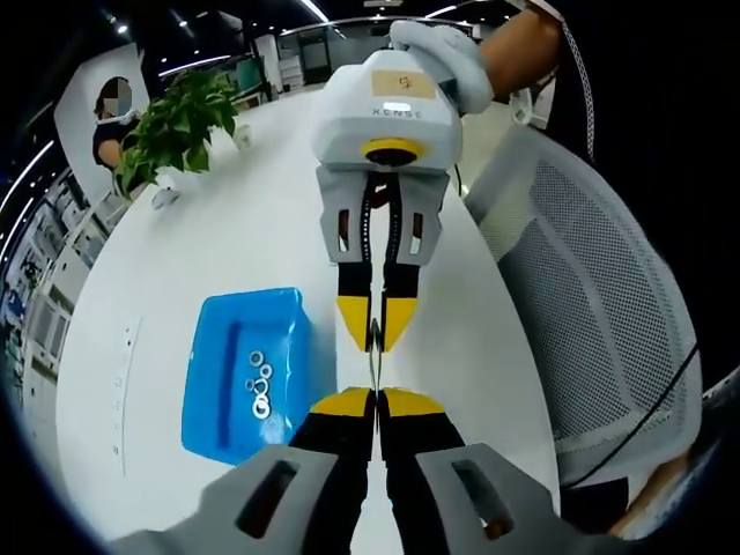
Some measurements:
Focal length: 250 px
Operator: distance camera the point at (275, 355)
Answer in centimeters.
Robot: 23.6
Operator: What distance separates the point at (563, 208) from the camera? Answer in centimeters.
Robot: 22.6
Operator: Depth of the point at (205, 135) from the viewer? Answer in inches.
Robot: 15.5
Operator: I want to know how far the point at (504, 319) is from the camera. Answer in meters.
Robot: 0.242
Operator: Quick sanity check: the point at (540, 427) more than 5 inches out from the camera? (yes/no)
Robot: Yes
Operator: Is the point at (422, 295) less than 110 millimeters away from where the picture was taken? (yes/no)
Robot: No
